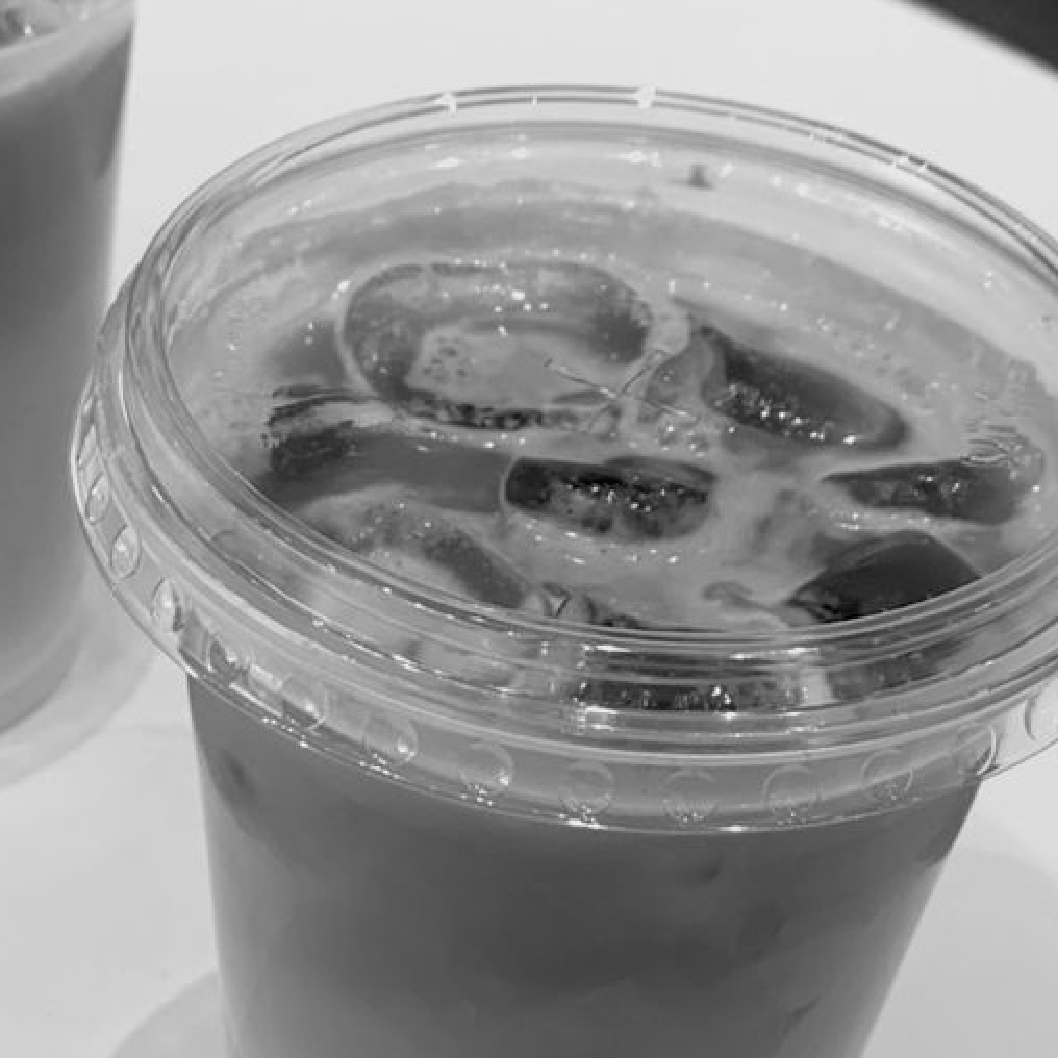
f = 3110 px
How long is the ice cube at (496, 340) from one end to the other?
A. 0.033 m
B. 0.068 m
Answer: A
